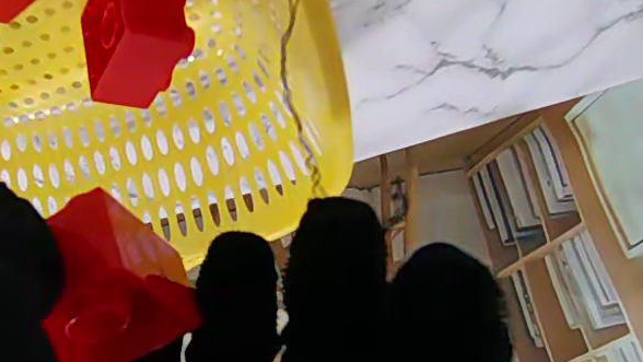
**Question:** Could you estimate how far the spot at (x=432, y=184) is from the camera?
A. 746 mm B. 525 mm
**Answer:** A.

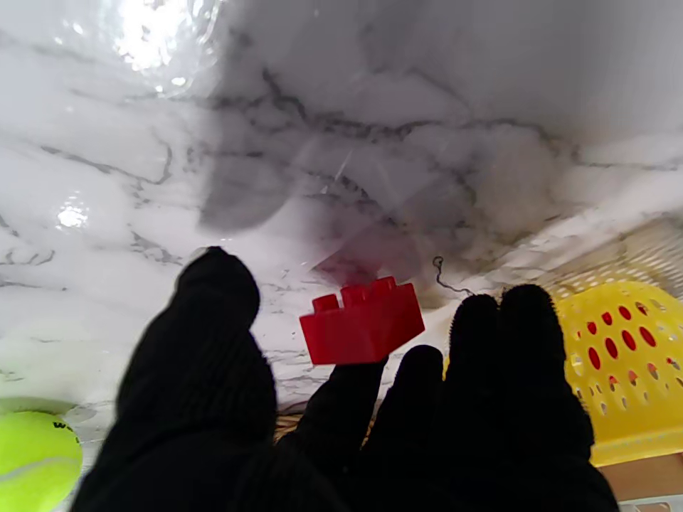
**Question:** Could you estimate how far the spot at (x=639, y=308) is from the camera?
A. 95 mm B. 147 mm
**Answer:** B.

